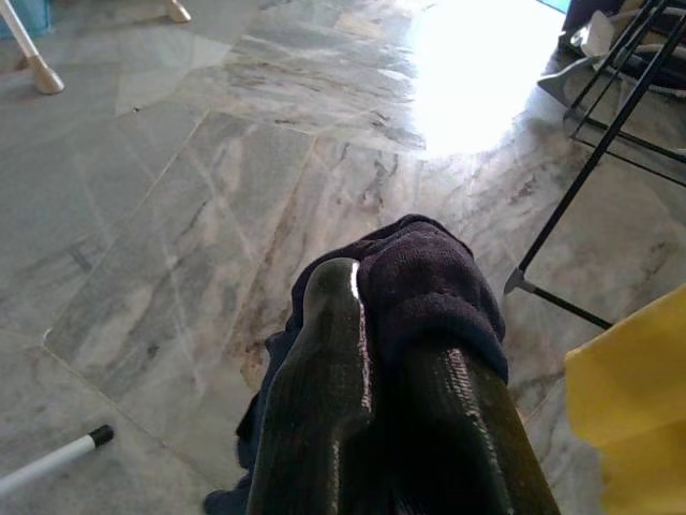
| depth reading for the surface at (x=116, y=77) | 1179 millimeters. |
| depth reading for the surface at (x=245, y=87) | 1240 millimeters. |
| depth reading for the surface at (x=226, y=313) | 830 millimeters. |
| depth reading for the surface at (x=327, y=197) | 1042 millimeters. |
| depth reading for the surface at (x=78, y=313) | 784 millimeters. |
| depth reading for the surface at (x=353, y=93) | 1307 millimeters. |
